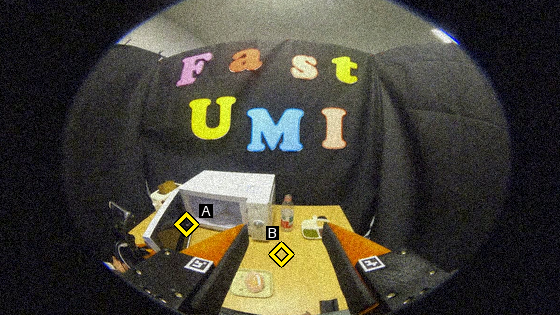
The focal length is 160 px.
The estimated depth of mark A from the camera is 53 centimetres.
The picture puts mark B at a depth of 47 centimetres.
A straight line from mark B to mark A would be 45 centimetres long.
